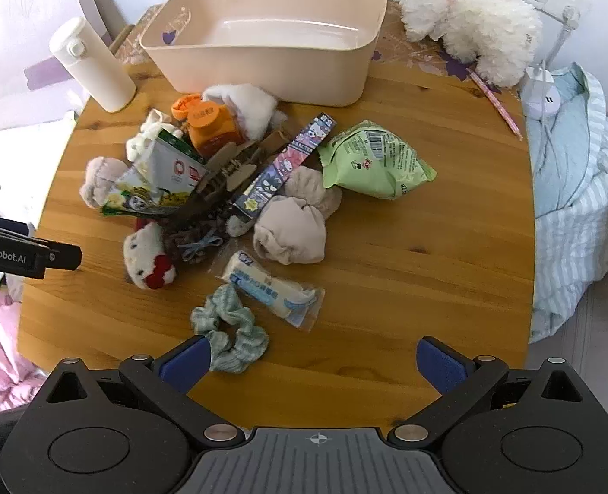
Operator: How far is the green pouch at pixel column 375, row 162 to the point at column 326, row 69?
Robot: 0.112 meters
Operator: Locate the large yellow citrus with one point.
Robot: not in view
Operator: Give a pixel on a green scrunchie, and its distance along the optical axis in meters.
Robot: column 230, row 328, 0.298 meters
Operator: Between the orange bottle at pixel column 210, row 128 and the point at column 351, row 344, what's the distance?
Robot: 0.279 meters
